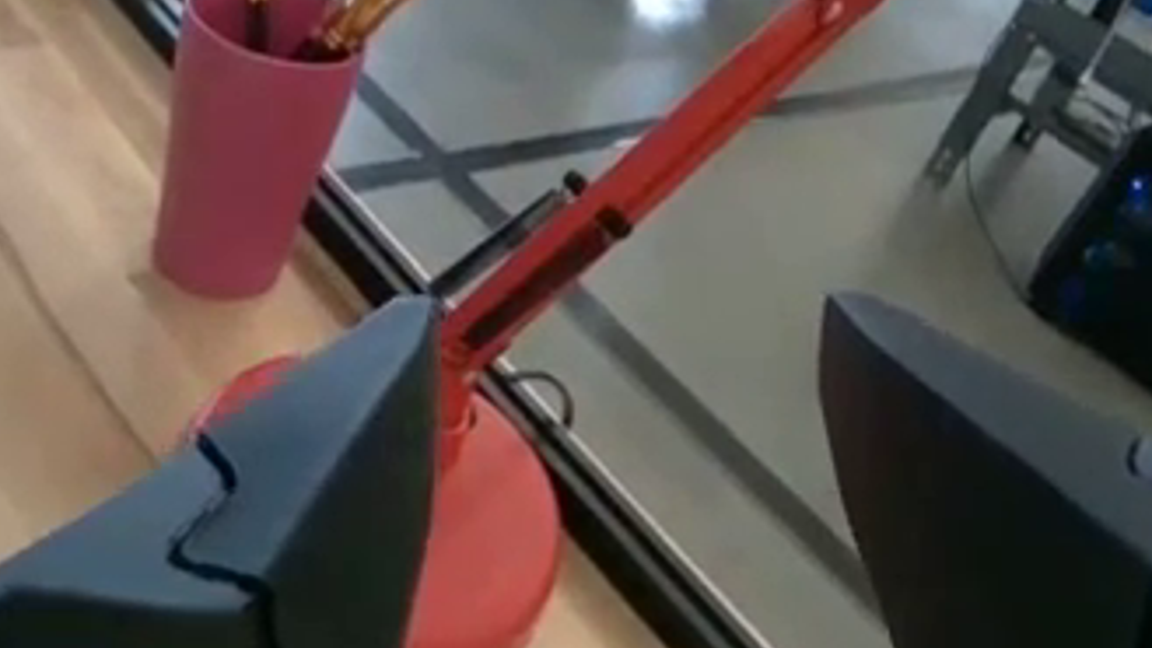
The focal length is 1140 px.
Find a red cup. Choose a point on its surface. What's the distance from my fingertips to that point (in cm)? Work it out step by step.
Where the fingertips would meet: at (658, 351), depth ≈ 10.9 cm
Red cup: at (260, 103), depth ≈ 45.1 cm
Ahead = object depth - fingertip depth = 45.1 - 10.9 = 34.2 cm
Right of the fingertips ≈ -12.4 cm
Down from the fingertips ≈ -4.0 cm
Distance = √(ahead² + right² + down²) = √(34.2² + (-12.4)² + (-4.0)²) = 36.6 cm
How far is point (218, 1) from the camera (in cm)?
48.0
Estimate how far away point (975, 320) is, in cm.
245.1
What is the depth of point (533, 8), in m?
3.082
